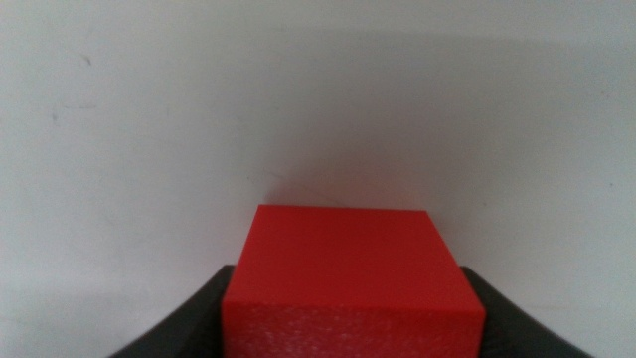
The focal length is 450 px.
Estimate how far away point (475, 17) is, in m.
0.11
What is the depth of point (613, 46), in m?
0.11
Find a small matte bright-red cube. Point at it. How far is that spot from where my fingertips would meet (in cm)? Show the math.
Where the fingertips would meet: at (339, 302), depth ≈ 11.9 cm
Small matte bright-red cube: at (350, 288), depth ≈ 9.1 cm
Ahead = object depth - fingertip depth = 9.1 - 11.9 = -2.8 cm
Right of the fingertips ≈ 0.0 cm
Down from the fingertips ≈ -1.0 cm
Total distance = sqrt(ahead^2 + right^2 + down^2) = sqrt((-2.8)^2 + 0.0^2 + (-1.0)^2) = 3.0 cm
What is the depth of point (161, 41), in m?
0.12
